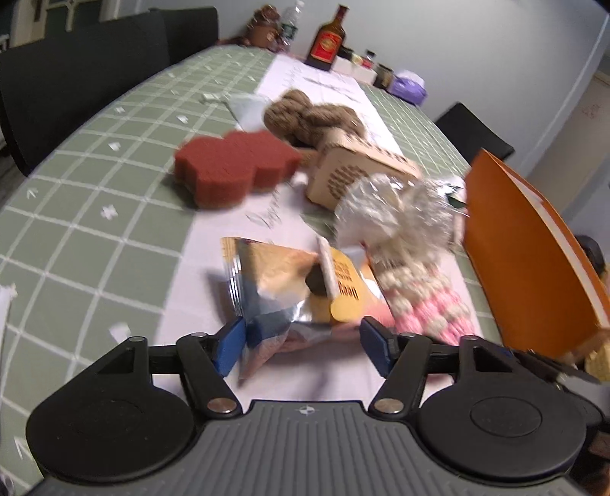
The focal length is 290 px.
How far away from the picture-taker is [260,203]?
0.843 feet

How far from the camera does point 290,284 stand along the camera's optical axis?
14.7 centimetres

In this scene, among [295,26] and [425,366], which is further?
[295,26]

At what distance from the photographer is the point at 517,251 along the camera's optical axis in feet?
0.87

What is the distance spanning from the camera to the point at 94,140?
0.758 ft

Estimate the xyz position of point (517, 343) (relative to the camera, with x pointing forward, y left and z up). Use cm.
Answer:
(23.7, -23.2, -9.7)

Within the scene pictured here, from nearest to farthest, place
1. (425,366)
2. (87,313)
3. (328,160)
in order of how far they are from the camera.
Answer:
(425,366) < (87,313) < (328,160)

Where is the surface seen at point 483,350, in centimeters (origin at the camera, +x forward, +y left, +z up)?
(7.9, -6.0, -3.3)

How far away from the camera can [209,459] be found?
0.137 feet

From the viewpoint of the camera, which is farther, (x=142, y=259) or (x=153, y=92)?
(x=153, y=92)

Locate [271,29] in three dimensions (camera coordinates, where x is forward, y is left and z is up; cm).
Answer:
(75.6, 12.1, 77.9)

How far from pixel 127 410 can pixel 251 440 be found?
0.03m

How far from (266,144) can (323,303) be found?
0.19 m

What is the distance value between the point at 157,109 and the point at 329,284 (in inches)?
13.43

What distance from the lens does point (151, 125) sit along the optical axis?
0.28m

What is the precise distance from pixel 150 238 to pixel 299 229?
0.417ft

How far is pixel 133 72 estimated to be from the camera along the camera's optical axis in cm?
33.5

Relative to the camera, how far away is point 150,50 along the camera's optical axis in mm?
363

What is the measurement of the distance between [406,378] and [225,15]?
3.891ft

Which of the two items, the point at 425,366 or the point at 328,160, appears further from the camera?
the point at 328,160

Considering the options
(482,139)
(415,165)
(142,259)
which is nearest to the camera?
(142,259)

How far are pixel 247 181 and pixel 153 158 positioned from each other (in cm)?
11.2

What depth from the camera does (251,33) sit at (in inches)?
29.36
